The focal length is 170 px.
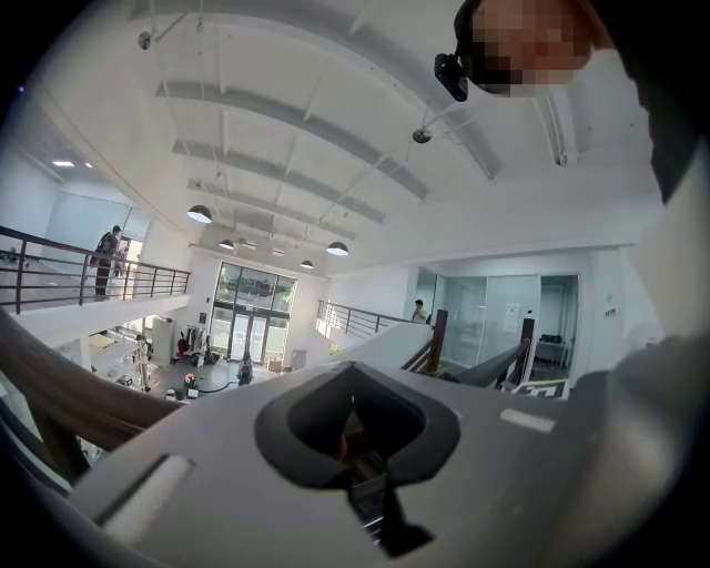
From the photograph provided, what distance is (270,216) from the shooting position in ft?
12.666

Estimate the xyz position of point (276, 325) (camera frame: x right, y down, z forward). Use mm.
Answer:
(-2593, 1503, 5450)

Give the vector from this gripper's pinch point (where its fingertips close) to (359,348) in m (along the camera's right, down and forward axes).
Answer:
(0.070, 0.561, 1.374)

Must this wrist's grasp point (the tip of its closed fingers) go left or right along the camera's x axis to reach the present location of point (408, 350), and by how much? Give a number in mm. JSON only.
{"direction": "right", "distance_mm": 660}

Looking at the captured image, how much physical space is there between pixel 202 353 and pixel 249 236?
12.735 feet

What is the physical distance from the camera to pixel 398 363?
67.91 inches

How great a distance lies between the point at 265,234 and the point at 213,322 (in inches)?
128.31

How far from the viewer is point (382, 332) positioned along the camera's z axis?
5.439ft

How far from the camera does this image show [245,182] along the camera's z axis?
8.687 ft

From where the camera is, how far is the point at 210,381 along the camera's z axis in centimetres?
321.6

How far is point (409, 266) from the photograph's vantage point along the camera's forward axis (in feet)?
9.265

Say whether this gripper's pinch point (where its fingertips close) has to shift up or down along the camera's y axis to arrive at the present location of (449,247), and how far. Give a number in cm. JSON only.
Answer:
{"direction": "up", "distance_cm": 51.2}

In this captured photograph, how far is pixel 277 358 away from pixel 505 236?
6.551 metres

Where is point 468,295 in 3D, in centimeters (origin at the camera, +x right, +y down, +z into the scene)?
(237.4, 26.9, 299.6)

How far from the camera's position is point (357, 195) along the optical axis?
2.875 meters

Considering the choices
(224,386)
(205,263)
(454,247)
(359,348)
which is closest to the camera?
(359,348)

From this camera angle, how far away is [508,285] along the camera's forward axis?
227.6 centimetres

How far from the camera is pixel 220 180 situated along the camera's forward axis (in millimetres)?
2492

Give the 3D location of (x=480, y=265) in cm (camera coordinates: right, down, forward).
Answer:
(190.1, -24.6, 210.6)

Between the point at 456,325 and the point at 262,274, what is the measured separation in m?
5.663

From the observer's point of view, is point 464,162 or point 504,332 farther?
point 504,332

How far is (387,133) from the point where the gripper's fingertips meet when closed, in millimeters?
2376

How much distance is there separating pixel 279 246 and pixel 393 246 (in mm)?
3697

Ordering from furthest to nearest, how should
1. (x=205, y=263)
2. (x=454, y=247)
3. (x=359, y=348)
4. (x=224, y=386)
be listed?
(x=205, y=263) > (x=224, y=386) > (x=454, y=247) > (x=359, y=348)

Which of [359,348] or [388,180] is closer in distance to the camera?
[359,348]

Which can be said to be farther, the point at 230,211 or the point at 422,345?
the point at 230,211

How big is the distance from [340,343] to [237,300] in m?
3.583
